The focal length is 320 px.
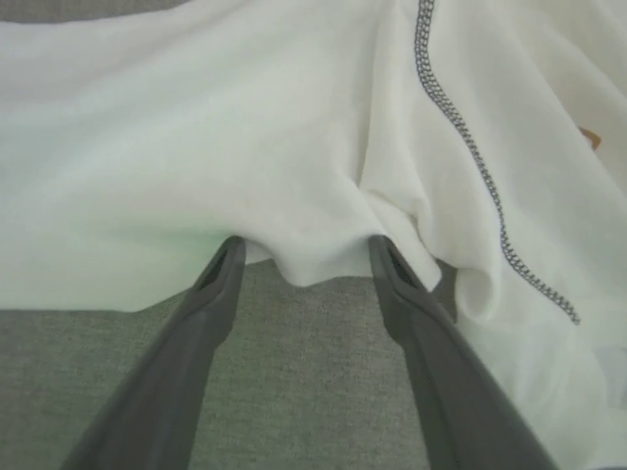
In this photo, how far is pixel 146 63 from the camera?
0.121 m

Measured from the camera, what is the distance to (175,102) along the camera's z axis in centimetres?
13.1

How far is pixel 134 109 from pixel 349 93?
0.314 feet

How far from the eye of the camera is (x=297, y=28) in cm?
13.8

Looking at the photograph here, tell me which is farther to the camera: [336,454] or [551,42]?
[551,42]

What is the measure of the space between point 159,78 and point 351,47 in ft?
0.299

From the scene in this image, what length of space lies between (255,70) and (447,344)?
0.437 feet

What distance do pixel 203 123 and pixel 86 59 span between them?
0.172 feet

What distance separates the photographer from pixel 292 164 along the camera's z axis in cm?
13.1

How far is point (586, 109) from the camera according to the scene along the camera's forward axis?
0.179 meters

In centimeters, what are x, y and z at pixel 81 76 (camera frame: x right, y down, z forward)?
(-9.4, -6.5, 12.1)

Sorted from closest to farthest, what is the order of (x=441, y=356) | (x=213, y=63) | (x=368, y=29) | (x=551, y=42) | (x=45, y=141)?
1. (x=441, y=356)
2. (x=45, y=141)
3. (x=213, y=63)
4. (x=368, y=29)
5. (x=551, y=42)

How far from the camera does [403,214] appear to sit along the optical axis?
0.144 metres

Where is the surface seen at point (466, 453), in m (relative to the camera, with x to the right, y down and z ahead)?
(0.027, 0.039, 0.059)

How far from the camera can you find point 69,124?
0.386 ft

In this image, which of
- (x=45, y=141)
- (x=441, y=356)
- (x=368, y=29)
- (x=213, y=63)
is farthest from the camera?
(x=368, y=29)

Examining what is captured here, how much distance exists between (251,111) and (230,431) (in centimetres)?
12.8

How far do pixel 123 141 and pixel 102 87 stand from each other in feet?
0.076

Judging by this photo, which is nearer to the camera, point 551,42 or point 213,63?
point 213,63

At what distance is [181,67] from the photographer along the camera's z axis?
128mm

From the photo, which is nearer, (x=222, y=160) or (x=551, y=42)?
(x=222, y=160)

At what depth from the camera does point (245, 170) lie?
0.422 ft

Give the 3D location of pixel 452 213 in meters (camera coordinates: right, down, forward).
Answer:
(0.057, -0.009, 0.136)
